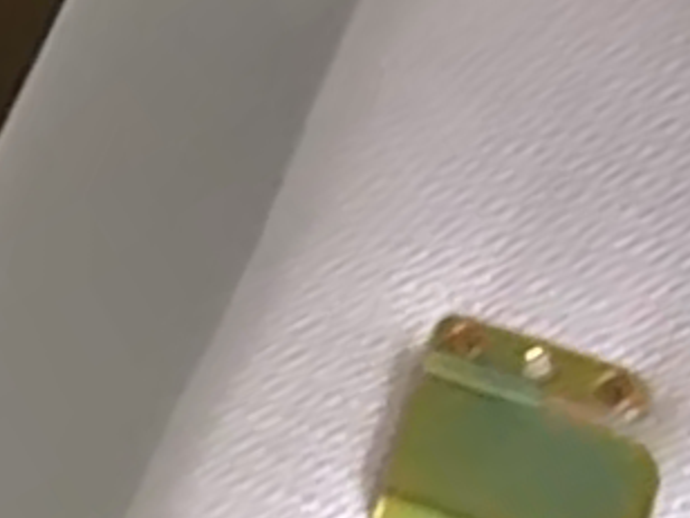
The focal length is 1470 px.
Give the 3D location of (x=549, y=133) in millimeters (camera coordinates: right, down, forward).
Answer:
(56, -35, 417)

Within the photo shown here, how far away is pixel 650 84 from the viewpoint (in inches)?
16.62

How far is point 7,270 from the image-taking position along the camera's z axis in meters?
1.319

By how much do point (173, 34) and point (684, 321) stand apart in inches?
40.33

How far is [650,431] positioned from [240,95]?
1.029 meters

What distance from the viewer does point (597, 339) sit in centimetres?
39.7

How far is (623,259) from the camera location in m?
0.404

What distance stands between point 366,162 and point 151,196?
96.7 centimetres

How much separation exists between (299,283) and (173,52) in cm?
99.6

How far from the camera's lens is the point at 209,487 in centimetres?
38.1

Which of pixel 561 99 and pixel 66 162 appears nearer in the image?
pixel 561 99

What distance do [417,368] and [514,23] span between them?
10.7 cm

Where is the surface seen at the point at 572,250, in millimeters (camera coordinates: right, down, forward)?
(61, -2, 405)

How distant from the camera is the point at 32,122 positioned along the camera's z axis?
1.343 m

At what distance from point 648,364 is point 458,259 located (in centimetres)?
5.7

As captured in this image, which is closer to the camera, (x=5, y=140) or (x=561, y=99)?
(x=561, y=99)

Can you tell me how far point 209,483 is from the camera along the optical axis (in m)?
0.381

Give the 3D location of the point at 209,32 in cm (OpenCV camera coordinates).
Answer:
(-12.7, -21.1, 136.8)

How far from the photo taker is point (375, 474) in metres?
0.382

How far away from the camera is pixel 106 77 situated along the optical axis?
1.357 meters
